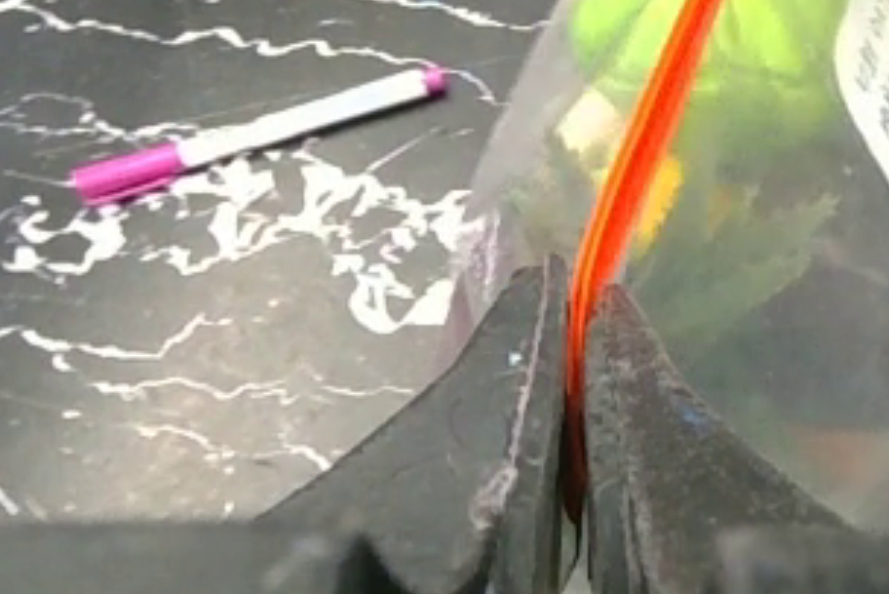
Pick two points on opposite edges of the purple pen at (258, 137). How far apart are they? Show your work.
Real size: about 13.9 cm
Edge pixels: (79, 190), (446, 82)
Size in the image = sqrt((446 - 79)^2 + (190 - 82)^2) = 383 px
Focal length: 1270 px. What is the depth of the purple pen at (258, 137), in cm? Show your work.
Depth = focal length * real size / size in the image = 1270 * 13.9 / 383 = 46.1 cm
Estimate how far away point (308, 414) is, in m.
0.421
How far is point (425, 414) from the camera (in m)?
0.101
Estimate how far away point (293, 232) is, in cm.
45.4
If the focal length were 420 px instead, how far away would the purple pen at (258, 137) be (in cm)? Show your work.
Depth = focal length * real size / size in the image = 420 * 13.9 / 383 = 15.2 cm
